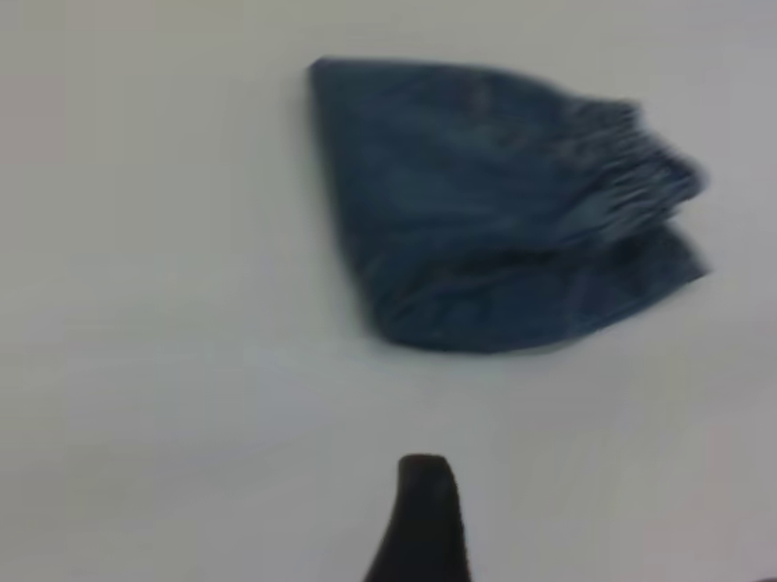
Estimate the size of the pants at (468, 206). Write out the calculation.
Physical span ≈ 24.6 cm
Edge pixels: (334, 206), (677, 206)
Span in the image = 677 − 334 = 343 px
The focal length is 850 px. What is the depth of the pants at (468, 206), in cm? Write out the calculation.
Distance = focal length × physical span / span in the image = 850 × 24.6 / 343 = 61.0 cm
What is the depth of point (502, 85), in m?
0.656
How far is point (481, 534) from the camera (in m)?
0.503
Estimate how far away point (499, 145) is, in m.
0.628
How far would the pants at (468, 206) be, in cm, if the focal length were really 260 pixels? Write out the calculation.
Distance = focal length × physical span / span in the image = 260 × 24.6 / 343 = 18.6 cm
